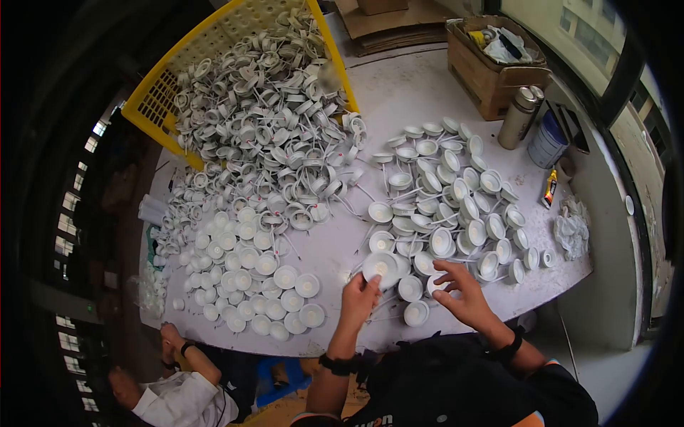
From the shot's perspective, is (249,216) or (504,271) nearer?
(504,271)

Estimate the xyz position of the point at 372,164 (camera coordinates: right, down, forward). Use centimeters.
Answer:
(8.6, -15.3, 71.5)

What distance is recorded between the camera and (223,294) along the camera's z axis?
0.675 metres

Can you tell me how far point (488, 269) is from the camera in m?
0.472

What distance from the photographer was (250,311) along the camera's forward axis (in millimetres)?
634

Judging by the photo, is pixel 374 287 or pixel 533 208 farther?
pixel 533 208

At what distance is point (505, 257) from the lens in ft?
1.609

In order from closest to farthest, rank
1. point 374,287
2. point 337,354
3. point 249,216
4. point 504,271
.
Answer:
1. point 337,354
2. point 374,287
3. point 504,271
4. point 249,216

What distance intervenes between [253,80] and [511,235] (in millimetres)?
967

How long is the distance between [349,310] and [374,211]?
33.5cm

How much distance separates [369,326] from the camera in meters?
0.547

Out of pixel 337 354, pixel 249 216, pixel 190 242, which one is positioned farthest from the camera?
pixel 190 242

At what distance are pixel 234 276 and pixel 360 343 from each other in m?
0.460

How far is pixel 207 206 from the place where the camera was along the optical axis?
869 mm

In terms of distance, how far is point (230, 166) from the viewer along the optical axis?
81.8 centimetres

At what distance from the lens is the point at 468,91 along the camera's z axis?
68.7 cm

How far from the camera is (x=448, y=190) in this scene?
23.15 inches

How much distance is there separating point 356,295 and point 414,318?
0.819 ft

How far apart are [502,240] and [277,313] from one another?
0.708 m

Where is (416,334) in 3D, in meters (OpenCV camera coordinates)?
(0.189, 0.341, 0.506)

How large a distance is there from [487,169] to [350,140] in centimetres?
49.0

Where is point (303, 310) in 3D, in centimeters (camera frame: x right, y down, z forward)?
(-12.4, 28.9, 57.2)

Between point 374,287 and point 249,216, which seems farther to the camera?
point 249,216
